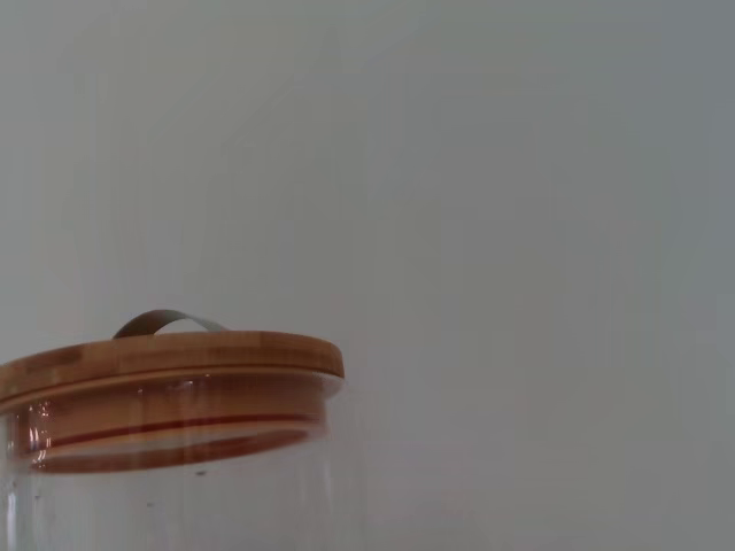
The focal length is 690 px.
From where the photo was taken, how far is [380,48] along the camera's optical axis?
0.429 metres

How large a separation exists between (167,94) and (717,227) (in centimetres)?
34.0

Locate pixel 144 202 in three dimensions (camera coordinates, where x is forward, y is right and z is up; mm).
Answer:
(452, -149, 49)

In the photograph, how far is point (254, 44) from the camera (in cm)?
45.3

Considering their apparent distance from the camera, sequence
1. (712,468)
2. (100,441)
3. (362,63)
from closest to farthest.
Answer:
(100,441), (712,468), (362,63)

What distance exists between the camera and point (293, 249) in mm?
421

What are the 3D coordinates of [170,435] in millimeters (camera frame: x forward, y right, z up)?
(230, -67, -52)

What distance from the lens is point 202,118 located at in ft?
1.479

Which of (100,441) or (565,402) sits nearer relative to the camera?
(100,441)

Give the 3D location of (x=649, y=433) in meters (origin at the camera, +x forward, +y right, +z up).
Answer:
(0.351, 0.137, -0.078)

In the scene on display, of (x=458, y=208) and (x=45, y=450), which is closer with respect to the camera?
(x=45, y=450)

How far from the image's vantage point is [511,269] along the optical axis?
1.262 feet

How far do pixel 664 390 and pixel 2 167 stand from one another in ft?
1.460

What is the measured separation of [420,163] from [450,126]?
0.028 metres

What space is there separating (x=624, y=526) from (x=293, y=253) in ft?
0.764

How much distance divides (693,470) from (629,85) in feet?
0.666

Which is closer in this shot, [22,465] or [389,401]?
[22,465]

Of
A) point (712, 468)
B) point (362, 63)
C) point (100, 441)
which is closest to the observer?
point (100, 441)

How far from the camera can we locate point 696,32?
0.370 metres

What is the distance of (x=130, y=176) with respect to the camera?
0.457 m

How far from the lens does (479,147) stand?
0.401m

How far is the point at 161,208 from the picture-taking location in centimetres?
44.8

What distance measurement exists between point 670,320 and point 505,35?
0.187 m
